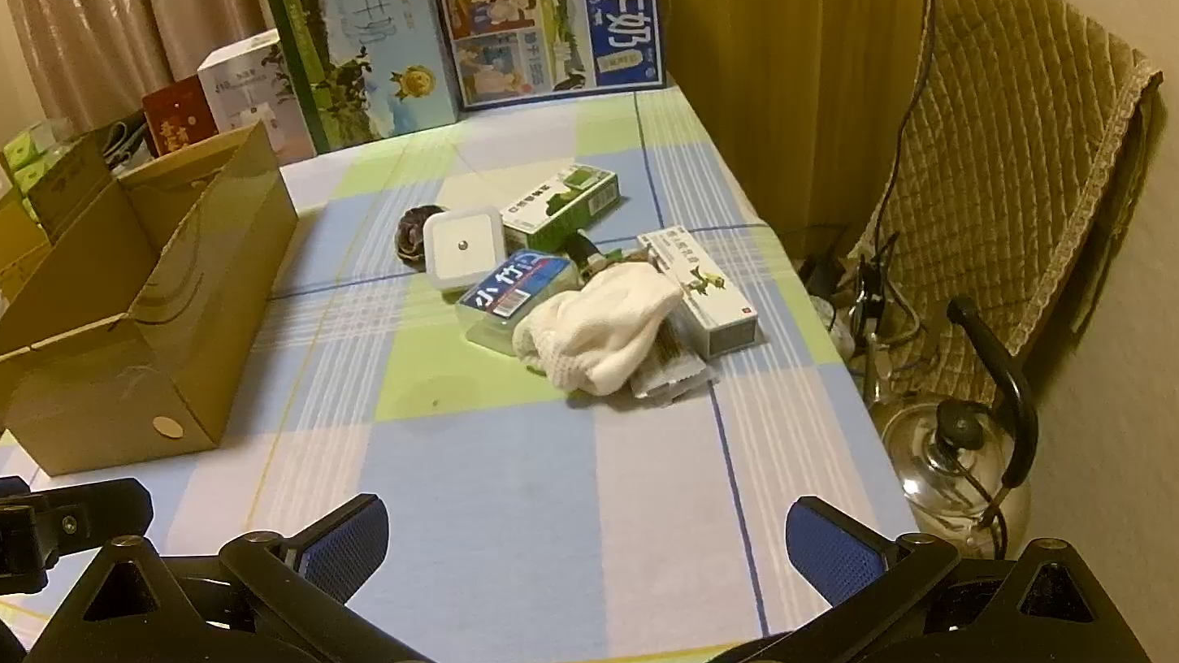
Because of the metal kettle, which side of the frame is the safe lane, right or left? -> left
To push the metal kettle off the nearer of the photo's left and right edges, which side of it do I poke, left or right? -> left
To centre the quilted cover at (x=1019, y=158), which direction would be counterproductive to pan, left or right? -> left
